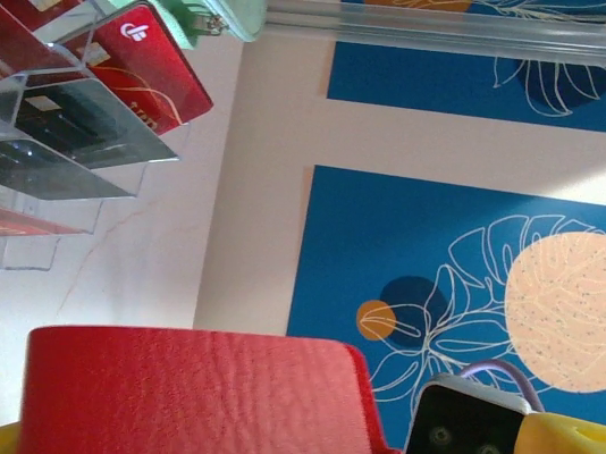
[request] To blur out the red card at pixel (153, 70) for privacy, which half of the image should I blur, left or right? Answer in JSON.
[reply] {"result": "left"}
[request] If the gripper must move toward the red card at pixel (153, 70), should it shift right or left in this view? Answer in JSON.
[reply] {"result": "left"}
